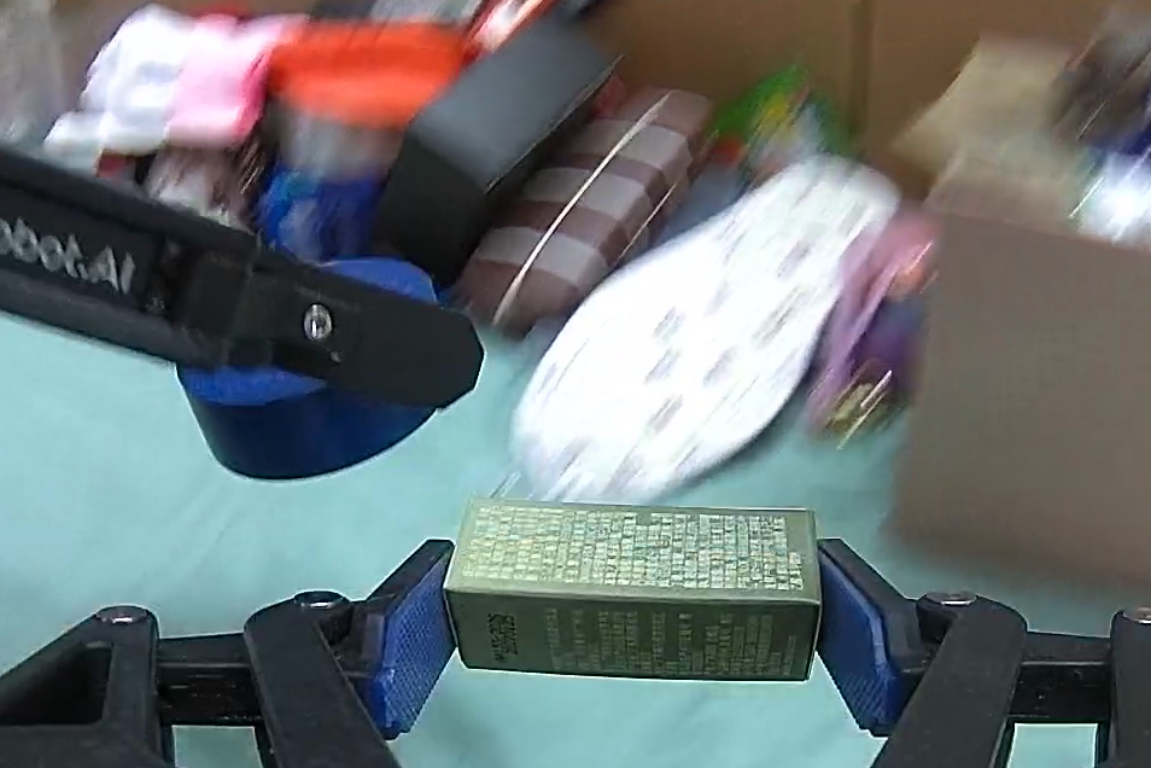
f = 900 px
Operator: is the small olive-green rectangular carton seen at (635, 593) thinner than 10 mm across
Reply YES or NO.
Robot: NO.
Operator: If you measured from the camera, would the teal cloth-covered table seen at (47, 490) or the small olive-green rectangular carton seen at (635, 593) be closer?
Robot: small olive-green rectangular carton
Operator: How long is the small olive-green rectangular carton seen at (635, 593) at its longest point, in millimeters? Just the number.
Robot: 51
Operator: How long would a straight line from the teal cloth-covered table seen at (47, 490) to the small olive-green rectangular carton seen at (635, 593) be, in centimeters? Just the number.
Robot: 27.4
